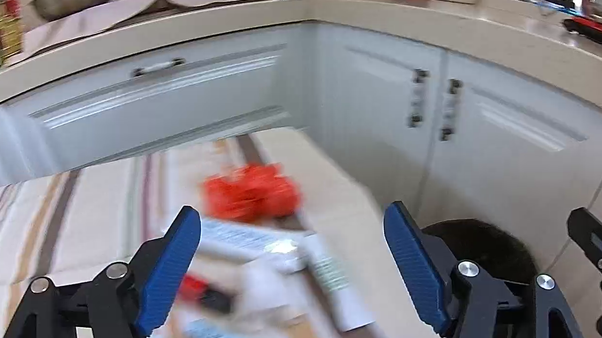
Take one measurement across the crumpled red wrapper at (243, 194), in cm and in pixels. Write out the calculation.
Actual size ≈ 9.1 cm
Endpoints: (203, 202), (296, 184)
Size in pixels = sqrt((296 - 203)^2 + (202 - 184)^2) = 95 px
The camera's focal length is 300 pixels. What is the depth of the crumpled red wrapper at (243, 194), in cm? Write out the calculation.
Distance from the camera = focal length * actual size / size in pixels = 300 * 9.1 / 95 = 28.7 cm
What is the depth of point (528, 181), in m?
0.366
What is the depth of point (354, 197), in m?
0.315
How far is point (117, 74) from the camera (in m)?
0.551
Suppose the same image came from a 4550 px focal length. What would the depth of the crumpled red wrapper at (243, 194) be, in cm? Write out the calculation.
Distance from the camera = focal length * actual size / size in pixels = 4550 * 9.1 / 95 = 435.8 cm
